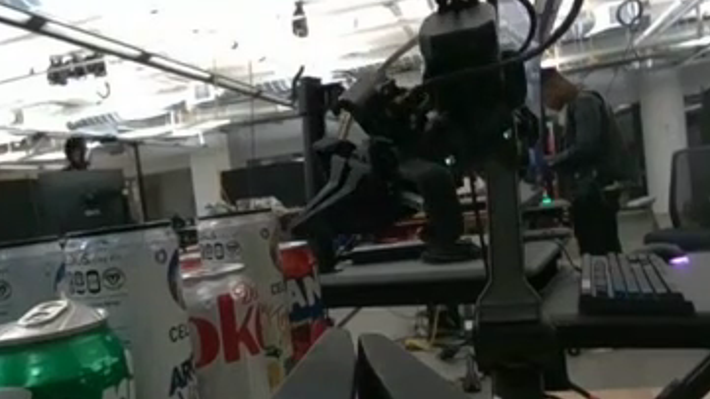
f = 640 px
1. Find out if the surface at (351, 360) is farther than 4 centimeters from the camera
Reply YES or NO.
YES.
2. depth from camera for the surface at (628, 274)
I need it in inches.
47.1 inches.
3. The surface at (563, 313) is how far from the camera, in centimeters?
104.4 centimeters.
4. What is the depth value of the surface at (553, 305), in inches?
43.4 inches.
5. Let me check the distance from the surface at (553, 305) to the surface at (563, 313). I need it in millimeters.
60 millimeters.
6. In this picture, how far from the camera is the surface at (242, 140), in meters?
5.550 meters.
